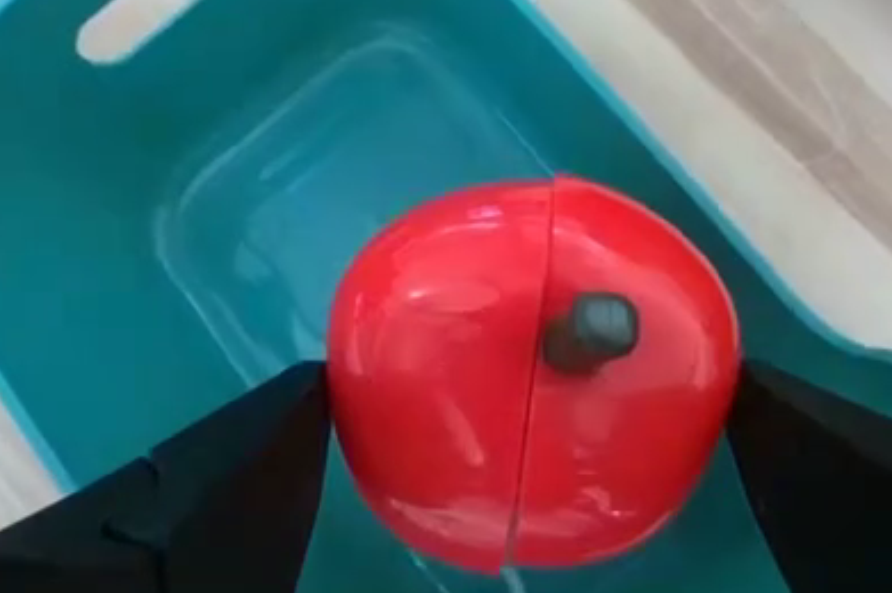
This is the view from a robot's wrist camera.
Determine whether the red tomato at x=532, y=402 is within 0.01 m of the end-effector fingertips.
no
